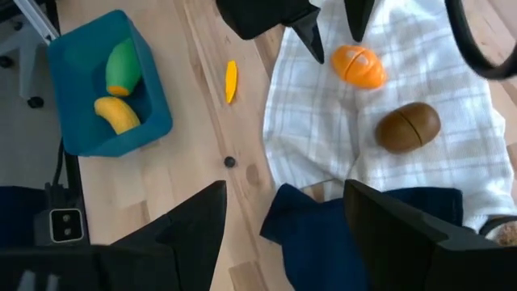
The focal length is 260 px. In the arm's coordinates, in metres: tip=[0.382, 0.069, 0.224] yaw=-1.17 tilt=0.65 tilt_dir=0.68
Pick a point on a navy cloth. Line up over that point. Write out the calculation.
Navy cloth: pixel (304, 225)
Spot straight below the gripper: (308, 206)
Error right in the picture ≈ -0.005 m
Error up in the picture ≈ -0.021 m
Picture right, in the arm's axes = (cos(yaw), sin(yaw)) = (cos(-1.17), sin(-1.17)) = (0.390, -0.921)
Picture up, in the arm's axes = (-sin(yaw), cos(yaw)) = (0.921, 0.390)
Move = error right × picture right + error up × picture up = -0.005 × (0.390, -0.921) + (-0.021) × (0.921, 0.390) = (-0.021, -0.004) m
Goal = tip + move = (0.382, 0.069) + (-0.021, -0.004) = (0.361, 0.065) m
Length of the move = √((-0.021)² + (-0.004)²) = 0.021 m
Lined up to begin with (within 0.02 m)? 0.021 ≥ 0.02, so no
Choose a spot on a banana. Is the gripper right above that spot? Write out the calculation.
Banana: pixel (114, 109)
Spot straight below the gripper: (308, 206)
Error right in the picture ≈ -0.264 m
Error up in the picture ≈ 0.131 m
Picture right, in the arm's axes = (cos(yaw), sin(yaw)) = (cos(-1.17), sin(-1.17)) = (0.390, -0.921)
Picture up, in the arm's axes = (-sin(yaw), cos(yaw)) = (0.921, 0.390)
Move = error right × picture right + error up × picture up = -0.264 × (0.390, -0.921) + 0.131 × (0.921, 0.390) = (0.018, 0.294) m
Goal = tip + move = (0.382, 0.069) + (0.018, 0.294) = (0.400, 0.363) m
Length of the move = √(0.018² + 0.294²) = 0.295 m
Lined up (within 0.02 m)? 0.295 ≥ 0.02, so no
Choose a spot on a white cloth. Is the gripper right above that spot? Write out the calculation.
White cloth: pixel (324, 114)
Spot straight below the gripper: (308, 206)
Error right in the picture ≈ 0.024 m
Error up in the picture ≈ 0.121 m
Picture right, in the arm's axes = (cos(yaw), sin(yaw)) = (cos(-1.17), sin(-1.17)) = (0.390, -0.921)
Picture up, in the arm's axes = (-sin(yaw), cos(yaw)) = (0.921, 0.390)
Move = error right × picture right + error up × picture up = 0.024 × (0.390, -0.921) + 0.121 × (0.921, 0.390) = (0.121, 0.025) m
Goal = tip + move = (0.382, 0.069) + (0.121, 0.025) = (0.503, 0.094) m
Length of the move = √(0.121² + 0.025²) = 0.124 m
Lined up (within 0.02 m)? 0.124 ≥ 0.02, so no
